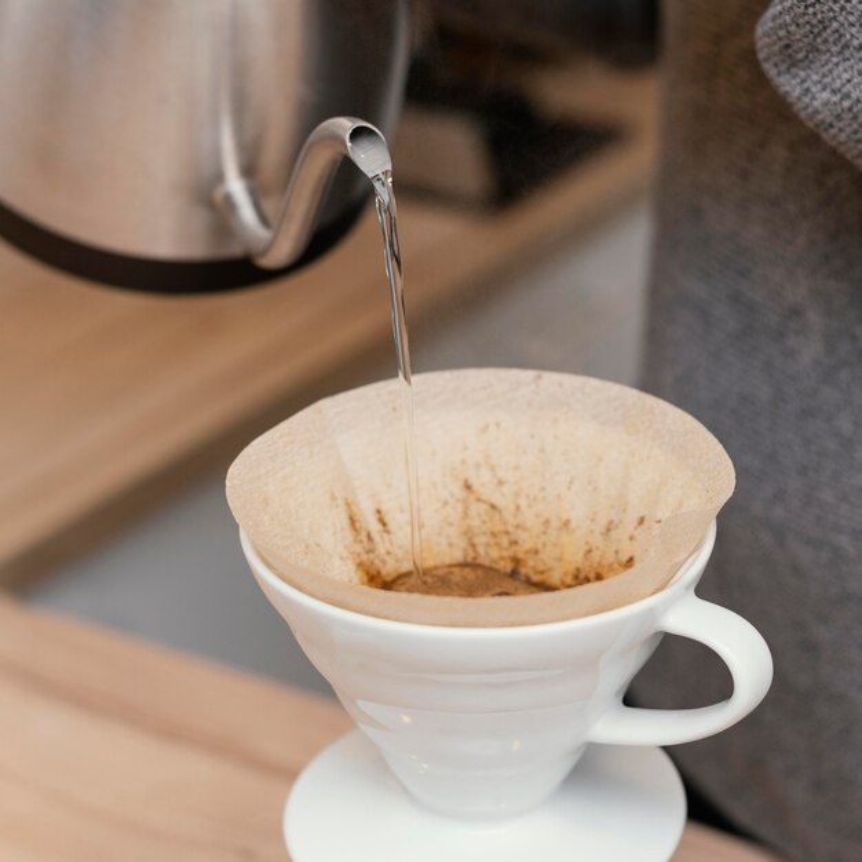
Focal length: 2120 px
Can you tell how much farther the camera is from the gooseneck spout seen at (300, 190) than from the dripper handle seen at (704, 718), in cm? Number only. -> 10.1
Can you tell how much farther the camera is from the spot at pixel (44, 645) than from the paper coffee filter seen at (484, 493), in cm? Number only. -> 15.1
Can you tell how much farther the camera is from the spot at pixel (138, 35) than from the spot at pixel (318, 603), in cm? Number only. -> 14.5
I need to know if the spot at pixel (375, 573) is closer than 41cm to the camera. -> No.
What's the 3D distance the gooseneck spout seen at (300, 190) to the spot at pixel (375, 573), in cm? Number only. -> 12.0
